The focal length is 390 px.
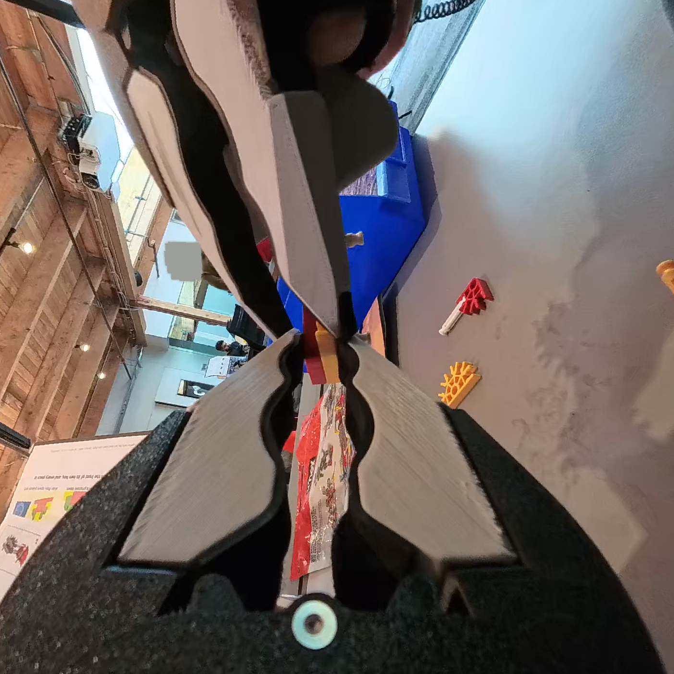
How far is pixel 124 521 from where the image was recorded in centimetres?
6.4

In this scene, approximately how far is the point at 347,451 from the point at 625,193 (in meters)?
0.320

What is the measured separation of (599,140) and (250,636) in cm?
24.4

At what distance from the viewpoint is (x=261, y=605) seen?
402mm

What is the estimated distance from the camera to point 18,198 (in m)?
3.735

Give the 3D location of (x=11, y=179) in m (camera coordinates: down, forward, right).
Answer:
(-1.472, 3.784, -3.131)

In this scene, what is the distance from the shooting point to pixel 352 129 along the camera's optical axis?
0.410 ft

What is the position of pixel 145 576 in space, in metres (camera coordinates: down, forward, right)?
(0.038, 0.056, -0.030)

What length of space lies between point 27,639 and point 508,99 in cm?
35.8

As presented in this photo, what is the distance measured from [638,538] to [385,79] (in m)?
3.952

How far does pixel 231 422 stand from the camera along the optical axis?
3.49 inches

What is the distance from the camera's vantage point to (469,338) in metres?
0.261

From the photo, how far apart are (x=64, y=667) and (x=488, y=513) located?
68mm

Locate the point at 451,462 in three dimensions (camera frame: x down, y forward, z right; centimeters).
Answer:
(2.7, 7.9, 2.4)

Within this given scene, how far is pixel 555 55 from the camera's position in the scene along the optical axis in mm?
256

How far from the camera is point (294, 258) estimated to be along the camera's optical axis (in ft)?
0.368

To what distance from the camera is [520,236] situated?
239 mm
